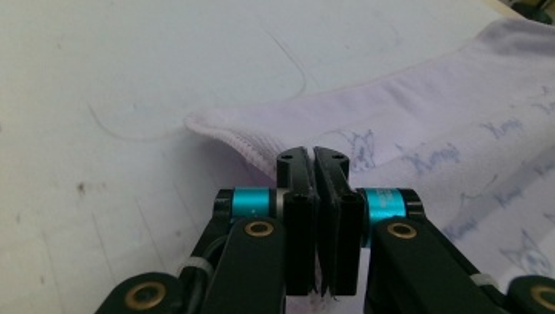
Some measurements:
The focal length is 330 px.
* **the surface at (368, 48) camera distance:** 11.6 in
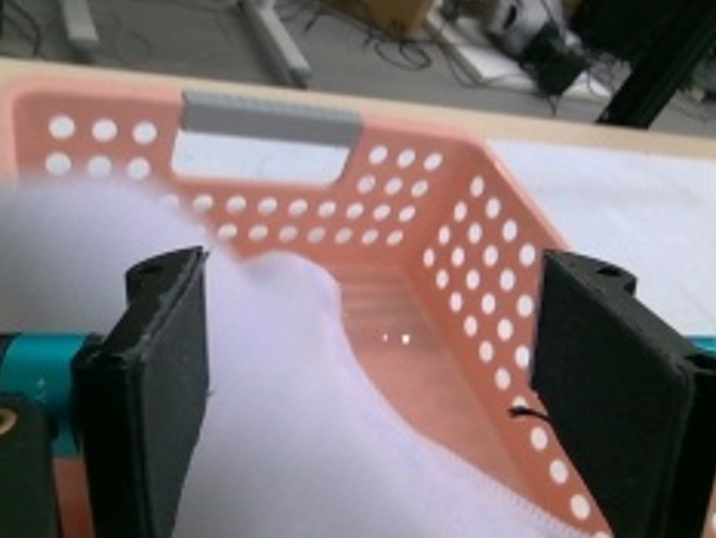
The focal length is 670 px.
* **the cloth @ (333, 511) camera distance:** 5.1 in
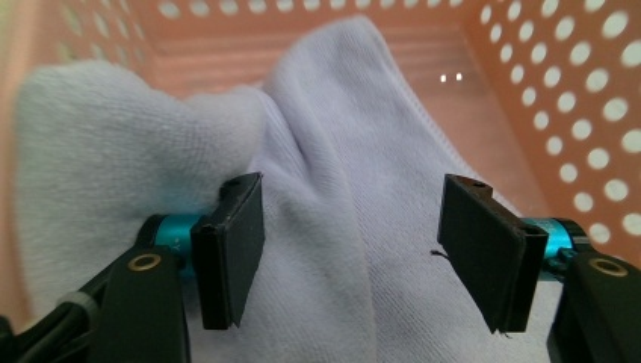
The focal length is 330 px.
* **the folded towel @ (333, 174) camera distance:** 6.1 in
